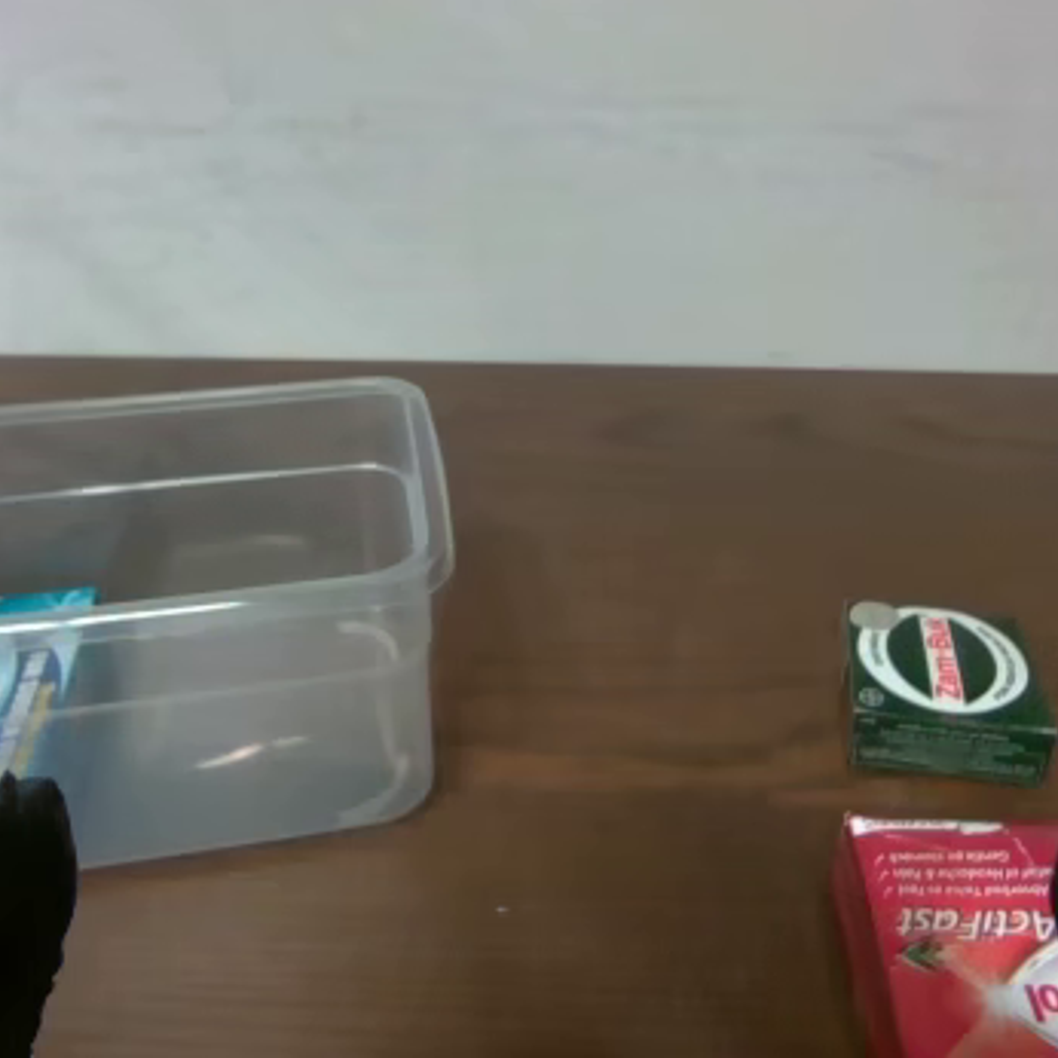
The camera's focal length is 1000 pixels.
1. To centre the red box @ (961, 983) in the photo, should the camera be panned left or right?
Right
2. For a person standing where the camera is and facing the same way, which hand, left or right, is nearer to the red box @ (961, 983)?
Right
